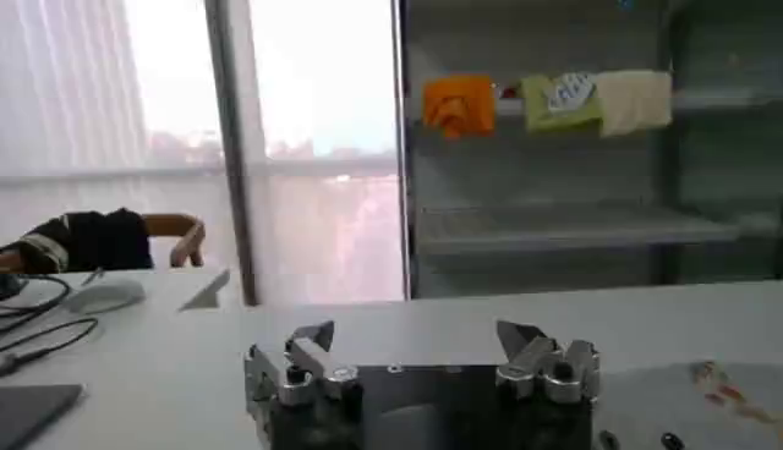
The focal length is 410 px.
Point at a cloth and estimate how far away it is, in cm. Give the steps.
Position in the image: (458, 95)
Edge pixels: (423, 107), (493, 107)
Size in pixels = 493 − 423 = 70 px
True size ≈ 17.8 cm
Distance = focal length × true size ÷ size in pixels = 410 × 17.8 ÷ 70 = 104.3 cm
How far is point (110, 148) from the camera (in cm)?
168.6
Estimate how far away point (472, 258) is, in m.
1.474
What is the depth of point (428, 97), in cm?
103.2
